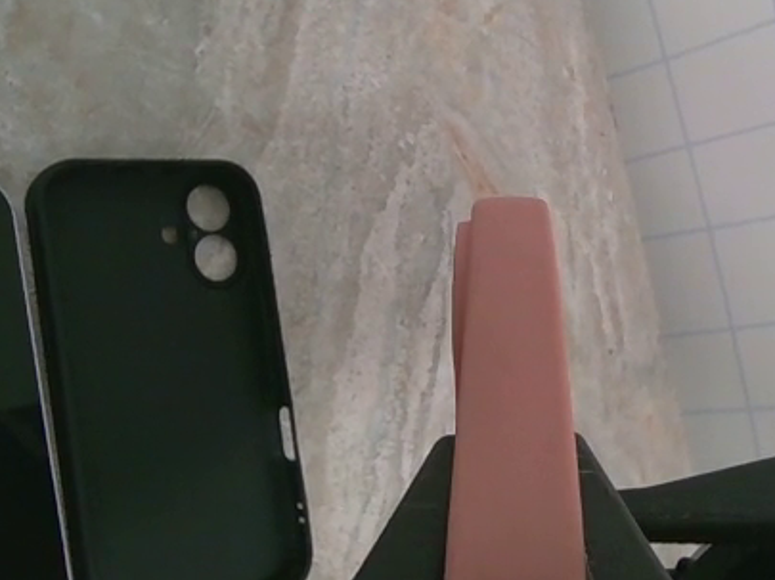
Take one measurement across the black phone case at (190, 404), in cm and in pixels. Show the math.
Real size ≈ 7.7 cm
Edges: (53, 423), (287, 392)
Apparent size = √((287 − 53)² + (423 − 392)²) = 236 px
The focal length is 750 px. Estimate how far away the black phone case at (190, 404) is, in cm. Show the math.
Distance from the camera = focal length × real size ÷ apparent size = 750 × 7.7 ÷ 236 = 24.5 cm
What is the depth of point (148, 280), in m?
0.24
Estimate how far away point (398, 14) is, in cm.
37.0
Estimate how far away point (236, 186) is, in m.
0.27
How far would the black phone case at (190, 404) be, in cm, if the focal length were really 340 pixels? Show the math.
Distance from the camera = focal length × real size ÷ apparent size = 340 × 7.7 ÷ 236 = 11.1 cm
